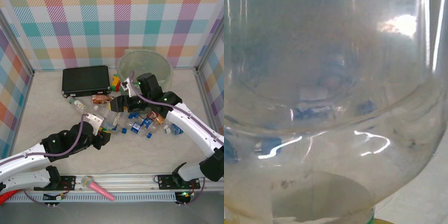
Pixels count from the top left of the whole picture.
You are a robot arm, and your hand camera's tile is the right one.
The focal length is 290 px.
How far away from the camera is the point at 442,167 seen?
1.318 ft

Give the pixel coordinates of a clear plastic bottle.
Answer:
(303, 61)

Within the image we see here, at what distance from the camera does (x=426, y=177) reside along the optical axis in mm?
384

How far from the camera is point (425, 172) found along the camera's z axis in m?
0.39

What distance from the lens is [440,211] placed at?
364mm

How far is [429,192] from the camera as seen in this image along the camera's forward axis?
14.69 inches

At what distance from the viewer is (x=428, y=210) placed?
1.178ft
